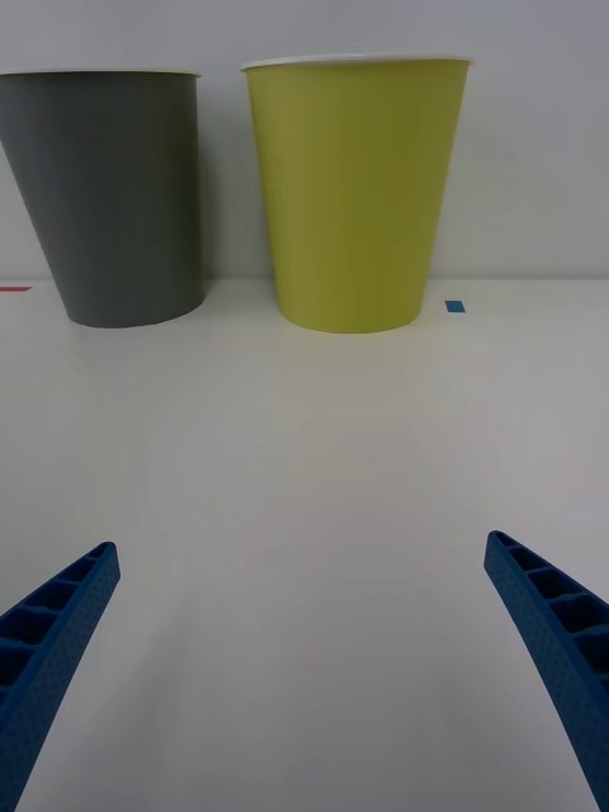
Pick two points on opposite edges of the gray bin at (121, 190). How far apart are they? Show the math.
True size ~ 23.1 cm
Endpoints: (97, 71), (106, 328)
Size in the image = sqrt((106 - 97)**2 + (328 - 71)**2) = 257 px
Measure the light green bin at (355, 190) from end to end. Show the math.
True size ~ 22.5 cm
Endpoints: (356, 58), (363, 332)
Size in the image = sqrt((363 - 356)**2 + (332 - 58)**2) = 274 px
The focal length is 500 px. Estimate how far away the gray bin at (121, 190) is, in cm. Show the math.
Distance from the camera = focal length * true size / size in the image = 500 * 23.1 / 257 = 44.9 cm
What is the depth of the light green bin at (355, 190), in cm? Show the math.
Distance from the camera = focal length * true size / size in the image = 500 * 22.5 / 274 = 41.1 cm
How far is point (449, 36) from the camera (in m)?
0.50
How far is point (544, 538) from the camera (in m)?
0.26
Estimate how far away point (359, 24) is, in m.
0.50
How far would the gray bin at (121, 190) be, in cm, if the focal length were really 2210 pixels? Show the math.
Distance from the camera = focal length * true size / size in the image = 2210 * 23.1 / 257 = 198.6 cm
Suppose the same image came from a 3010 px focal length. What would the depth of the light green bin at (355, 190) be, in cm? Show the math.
Distance from the camera = focal length * true size / size in the image = 3010 * 22.5 / 274 = 247.2 cm
